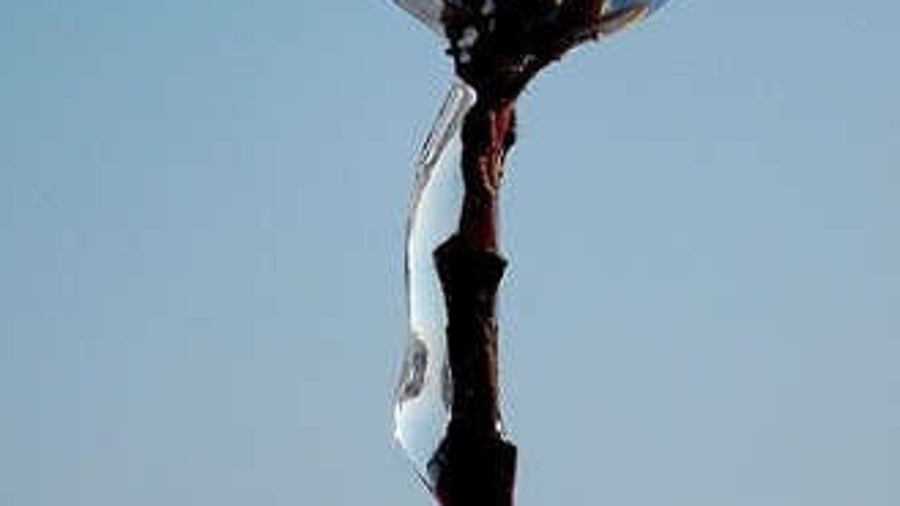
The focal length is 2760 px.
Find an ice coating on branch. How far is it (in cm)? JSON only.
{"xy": [428, 294], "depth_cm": 17.4}
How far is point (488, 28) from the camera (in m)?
0.172
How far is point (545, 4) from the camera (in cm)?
17.1
